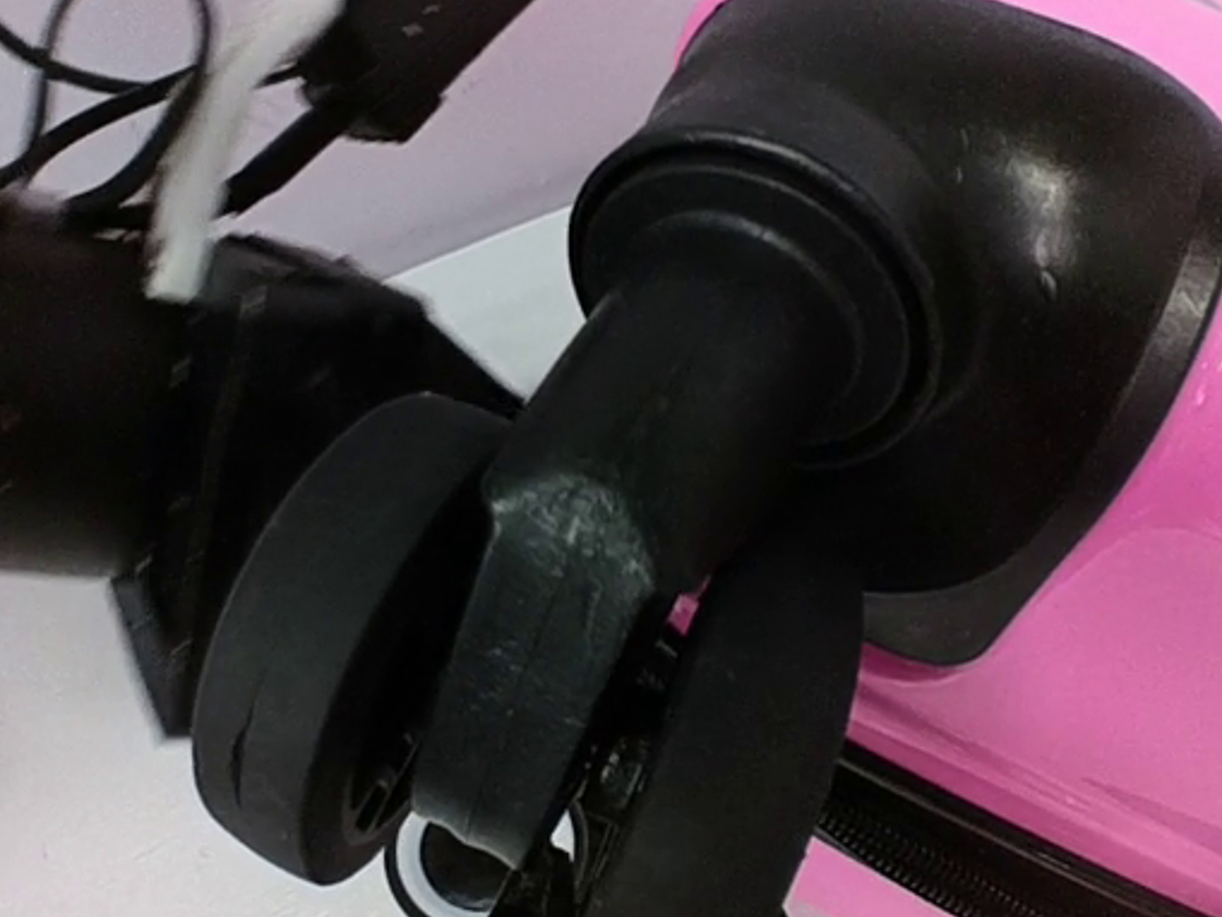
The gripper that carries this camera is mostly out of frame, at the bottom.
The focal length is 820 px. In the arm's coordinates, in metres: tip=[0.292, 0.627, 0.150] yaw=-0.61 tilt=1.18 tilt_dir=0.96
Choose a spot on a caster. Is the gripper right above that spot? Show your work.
Caster: at (334, 651)
Spot straight below the gripper: (633, 872)
Offset right in the image ≈ -0.025 m
Offset up in the image ≈ 0.007 m
Image right, in the arm's axes = (cos(yaw), sin(yaw)) = (cos(-0.61), sin(-0.61)) = (0.820, -0.573)
Image up, in the arm's axes = (-sin(yaw), cos(yaw)) = (0.573, 0.820)
Move = offset right × image right + offset up × image up = -0.025 × (0.820, -0.573) + 0.007 × (0.573, 0.820) = (-0.016, 0.020) m
Target = tip + move = (0.292, 0.627) + (-0.016, 0.020) = (0.276, 0.647) m
Distance to move = √((-0.016)² + 0.020²) = 0.026 m
Lined up (within 0.02 m)? 0.026 ≥ 0.02, so no
